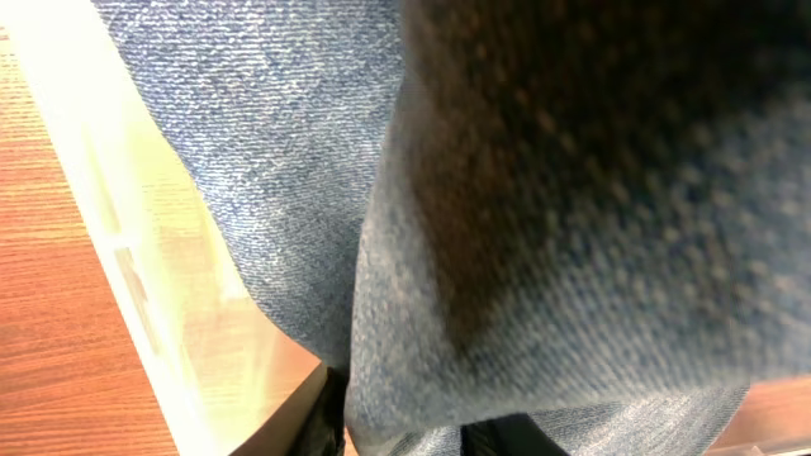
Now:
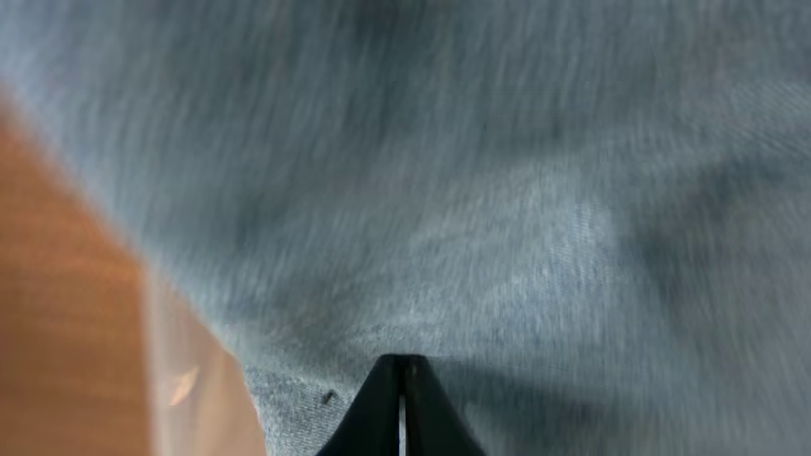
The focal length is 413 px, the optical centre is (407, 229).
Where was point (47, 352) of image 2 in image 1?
out of view
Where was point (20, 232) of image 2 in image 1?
out of view
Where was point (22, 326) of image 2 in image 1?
out of view
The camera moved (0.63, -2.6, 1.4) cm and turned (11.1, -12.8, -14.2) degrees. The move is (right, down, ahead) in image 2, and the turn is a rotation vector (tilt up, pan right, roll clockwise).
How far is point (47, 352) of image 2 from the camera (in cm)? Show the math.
Same point in image 1: out of view, so can't triangulate
Depth by eye ≈ 27.2 cm
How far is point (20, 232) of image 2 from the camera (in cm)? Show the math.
Same point in image 1: out of view, so can't triangulate
Depth by eye ≈ 24.6 cm
